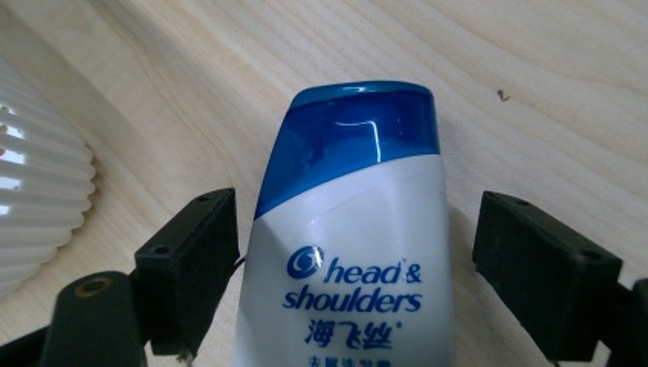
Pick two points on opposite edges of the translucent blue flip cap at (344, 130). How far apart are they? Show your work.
Actual size ≈ 4.6 cm
Edge pixels: (271, 157), (431, 100)
Size in pixels = √((431 − 271)² + (157 − 100)²) = 170 px
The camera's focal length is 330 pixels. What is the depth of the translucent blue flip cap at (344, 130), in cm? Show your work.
Depth = focal length × actual size ÷ size in pixels = 330 × 4.6 ÷ 170 = 8.9 cm
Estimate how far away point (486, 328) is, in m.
0.105
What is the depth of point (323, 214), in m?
0.082
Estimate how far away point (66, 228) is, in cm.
11.3
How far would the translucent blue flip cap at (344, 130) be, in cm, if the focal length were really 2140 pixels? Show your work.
Depth = focal length × actual size ÷ size in pixels = 2140 × 4.6 ÷ 170 = 57.9 cm
